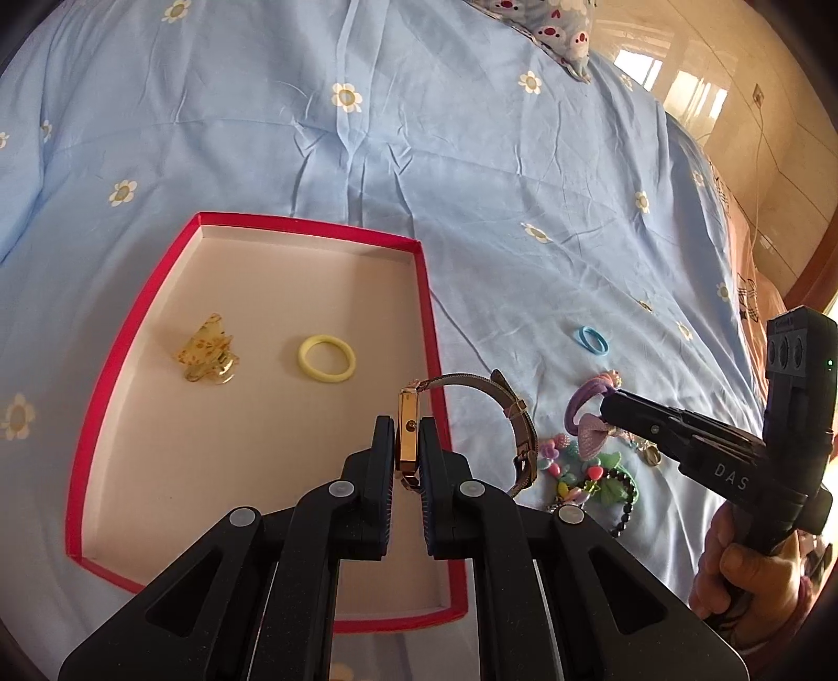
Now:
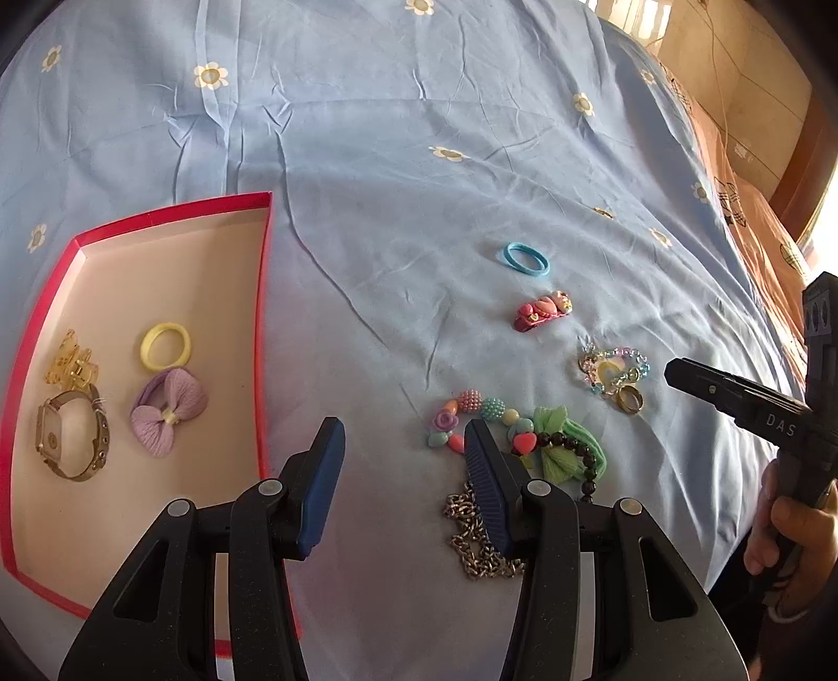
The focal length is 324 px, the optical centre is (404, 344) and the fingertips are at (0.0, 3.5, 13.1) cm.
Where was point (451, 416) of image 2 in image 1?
[553, 449]
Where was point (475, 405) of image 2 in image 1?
[565, 444]
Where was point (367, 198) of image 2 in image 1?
[483, 264]
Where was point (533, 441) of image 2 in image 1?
[600, 473]
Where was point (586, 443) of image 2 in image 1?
[630, 479]
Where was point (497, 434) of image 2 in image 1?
[573, 466]
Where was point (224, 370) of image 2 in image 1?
[387, 392]
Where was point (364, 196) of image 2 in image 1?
[480, 262]
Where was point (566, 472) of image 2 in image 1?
[615, 496]
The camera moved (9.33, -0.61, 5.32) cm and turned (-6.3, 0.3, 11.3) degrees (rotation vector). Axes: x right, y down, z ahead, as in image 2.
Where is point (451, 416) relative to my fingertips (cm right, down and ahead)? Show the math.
Match in image 1: (553, 449)
Lens distortion: too large to triangulate
Depth ≈ 16.1 cm
Right of the camera = (x - centre x) × depth / focal length = (451 - 404) × 16.1 / 324 = 2.3 cm
Down from the camera = (y - centre y) × depth / focal length = (416 - 344) × 16.1 / 324 = 3.6 cm
Offset = (right, down, depth) - fingertips = (2.3, 3.6, 16.1) - (0.0, 3.5, 13.1) = (2.3, 0.1, 3.0) cm
Is that point where the fingertips would close? no
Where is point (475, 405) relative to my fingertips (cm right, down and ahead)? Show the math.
Match in image 1: (565, 444)
Lens distortion: too large to triangulate
Depth ≈ 16.8 cm
Right of the camera ≈ 3.8 cm
Down from the camera ≈ 3.3 cm
Offset = (right, down, depth) - fingertips = (3.8, 3.3, 16.8) - (0.0, 3.5, 13.1) = (3.8, -0.2, 3.7) cm
Is that point where the fingertips would close? no
